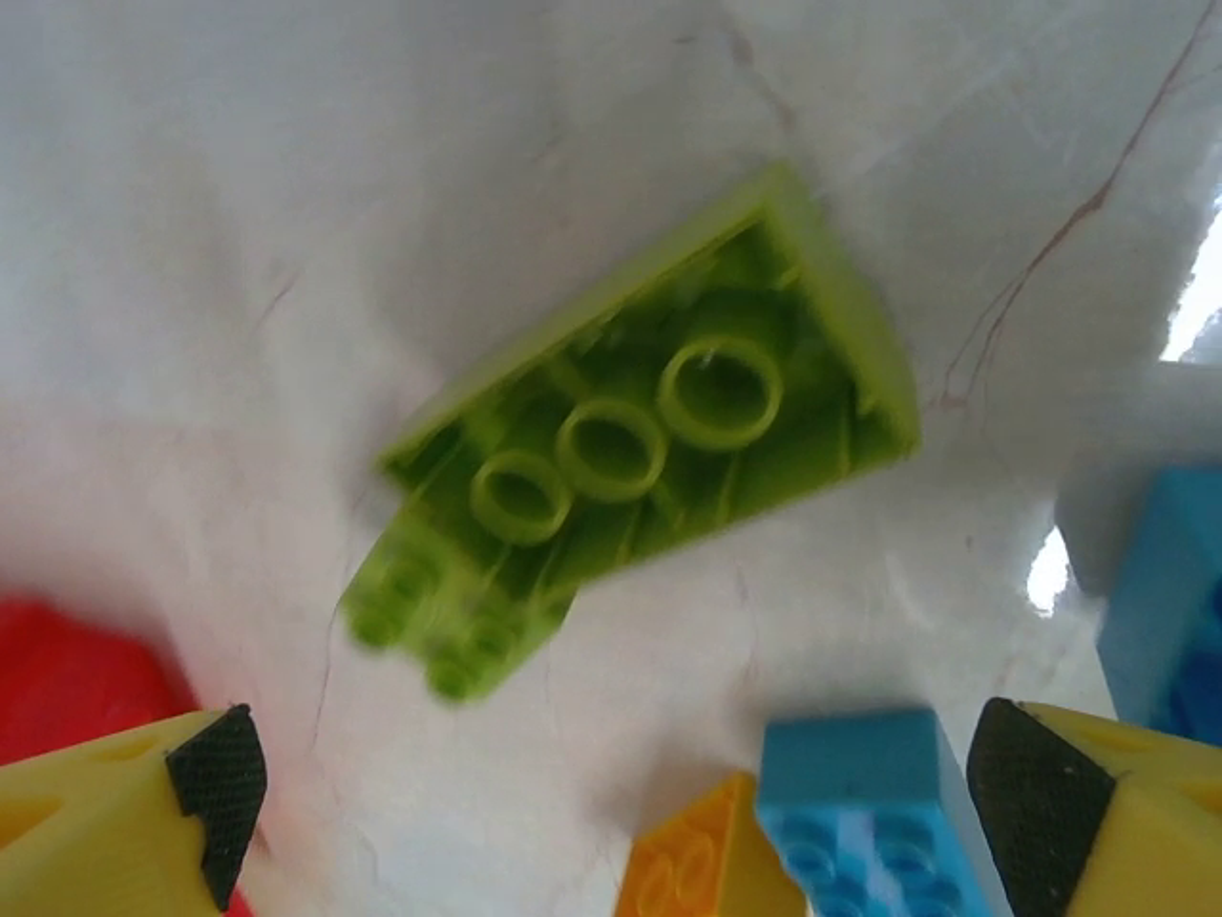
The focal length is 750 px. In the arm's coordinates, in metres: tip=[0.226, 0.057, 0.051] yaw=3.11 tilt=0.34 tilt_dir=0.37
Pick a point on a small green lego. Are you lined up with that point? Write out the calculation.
Small green lego: pixel (728, 377)
Going straight down, the gripper lands at: (687, 540)
Offset right in the image ~ 0.007 m
Offset up in the image ~ 0.041 m
Image right, in the arm's axes = (cos(yaw), sin(yaw)) = (cos(3.11), sin(3.11)) = (-1.000, 0.032)
Image up, in the arm's axes = (-sin(yaw), cos(yaw)) = (-0.032, -1.000)
Move = offset right * image right + offset up * image up = 0.007 * (-1.000, 0.032) + 0.041 * (-0.032, -1.000) = (-0.008, -0.041) m
Goal = tip + move = (0.226, 0.057) + (-0.008, -0.041) = (0.218, 0.016) m
Length of the move = sqrt((-0.008)**2 + (-0.041)**2) = 0.042 m
Lined up (within 0.02 m)? 0.042 >= 0.02, so no
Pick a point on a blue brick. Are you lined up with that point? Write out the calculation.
Blue brick: pixel (863, 803)
Going straight down, the gripper lands at: (687, 540)
Offset right in the image ~ 0.035 m
Offset up in the image ~ -0.034 m
Image right, in the arm's axes = (cos(yaw), sin(yaw)) = (cos(3.11), sin(3.11)) = (-1.000, 0.032)
Image up, in the arm's axes = (-sin(yaw), cos(yaw)) = (-0.032, -1.000)
Move = offset right * image right + offset up * image up = 0.035 * (-1.000, 0.032) + (-0.034) * (-0.032, -1.000) = (-0.034, 0.035) m
Goal = tip + move = (0.226, 0.057) + (-0.034, 0.035) = (0.192, 0.092) m
Length of the move = sqrt((-0.034)**2 + 0.035**2) = 0.049 m
Lined up (within 0.02 m)? 0.049 >= 0.02, so no
